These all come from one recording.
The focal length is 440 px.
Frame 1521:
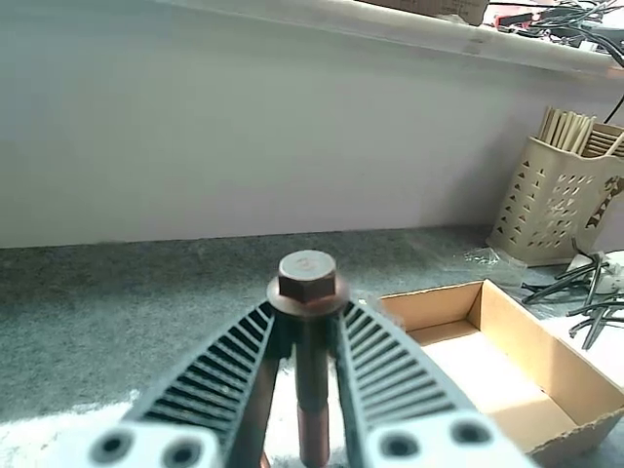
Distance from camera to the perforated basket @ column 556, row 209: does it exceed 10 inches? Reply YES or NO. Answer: YES
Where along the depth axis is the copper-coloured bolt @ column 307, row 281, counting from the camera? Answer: 5 inches
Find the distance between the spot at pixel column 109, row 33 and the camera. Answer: 14 inches
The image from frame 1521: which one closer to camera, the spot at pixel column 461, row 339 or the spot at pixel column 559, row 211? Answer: The spot at pixel column 461, row 339
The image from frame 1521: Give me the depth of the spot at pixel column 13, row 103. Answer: 14 inches
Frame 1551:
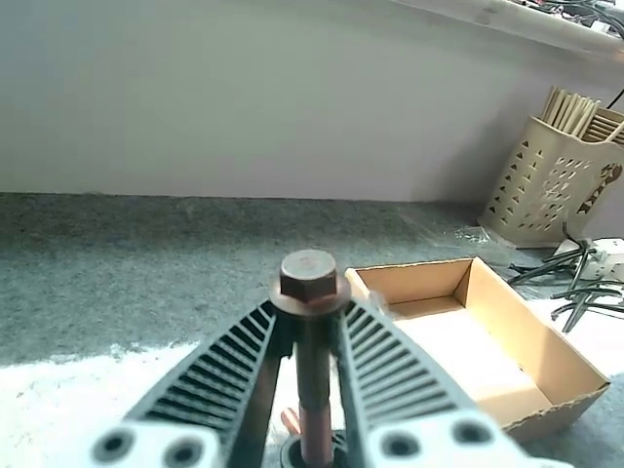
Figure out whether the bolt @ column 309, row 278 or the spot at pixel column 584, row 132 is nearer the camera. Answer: The bolt @ column 309, row 278
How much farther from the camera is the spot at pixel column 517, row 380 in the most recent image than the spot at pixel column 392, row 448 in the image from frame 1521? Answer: 12 inches
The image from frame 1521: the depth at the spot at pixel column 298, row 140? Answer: 19 inches
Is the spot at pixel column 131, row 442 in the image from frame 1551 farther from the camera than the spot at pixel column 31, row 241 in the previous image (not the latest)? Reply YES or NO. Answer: NO
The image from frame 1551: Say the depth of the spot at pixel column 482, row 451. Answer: 3 inches
